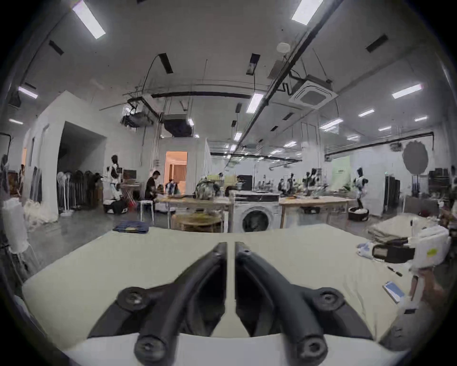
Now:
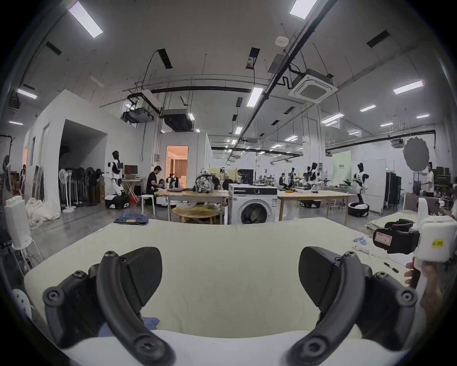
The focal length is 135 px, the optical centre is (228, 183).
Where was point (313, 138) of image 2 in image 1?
[312, 143]
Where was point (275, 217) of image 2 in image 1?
[276, 224]
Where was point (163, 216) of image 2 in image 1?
[162, 223]
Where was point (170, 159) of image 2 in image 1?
[169, 165]
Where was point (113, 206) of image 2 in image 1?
[111, 211]
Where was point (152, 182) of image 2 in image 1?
[151, 187]
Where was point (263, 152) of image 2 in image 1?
[261, 158]
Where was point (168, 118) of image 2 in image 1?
[168, 123]
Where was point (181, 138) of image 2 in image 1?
[180, 143]
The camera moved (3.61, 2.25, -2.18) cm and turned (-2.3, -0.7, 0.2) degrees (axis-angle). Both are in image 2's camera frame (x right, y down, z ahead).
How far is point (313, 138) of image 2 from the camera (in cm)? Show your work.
In image 1: (312, 143)
Lens distortion: too large to triangulate
Estimated depth ≈ 596.3 cm
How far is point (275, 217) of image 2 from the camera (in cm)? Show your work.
In image 1: (276, 224)
Lens distortion: small
Corrected for the turn = (276, 224) rotated by (2.3, 0.7, -0.2) degrees = (277, 218)
Parallax in x = 277 − 275 = 2 px, too small to triangulate
Estimated depth ≈ 170.2 cm
